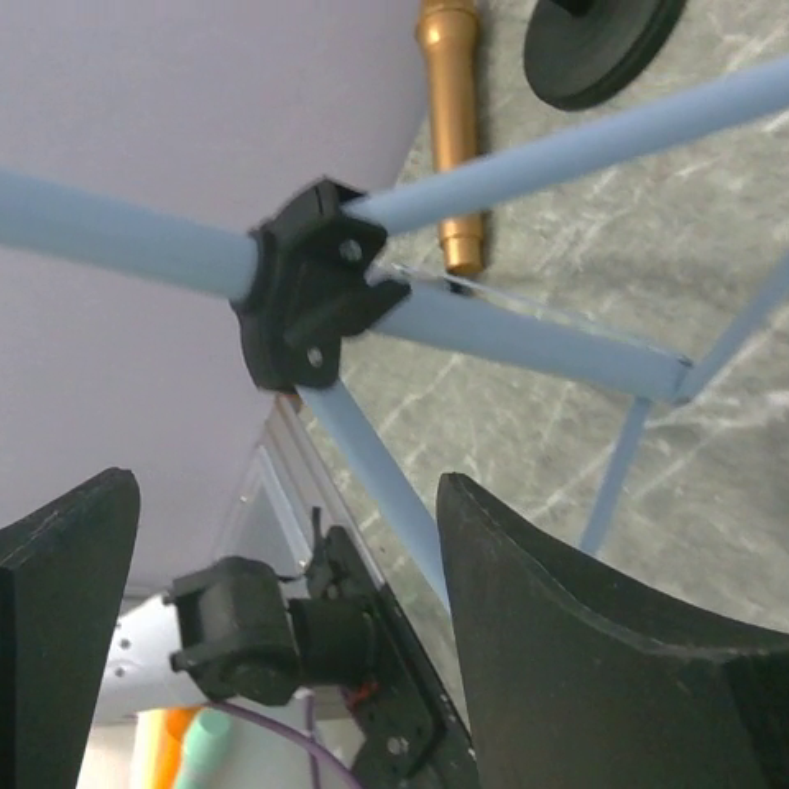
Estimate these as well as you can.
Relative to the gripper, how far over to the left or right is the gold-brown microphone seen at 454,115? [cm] right: 11 cm
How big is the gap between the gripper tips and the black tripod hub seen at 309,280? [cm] approx. 7 cm
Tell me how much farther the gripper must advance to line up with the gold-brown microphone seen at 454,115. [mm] approx. 402 mm
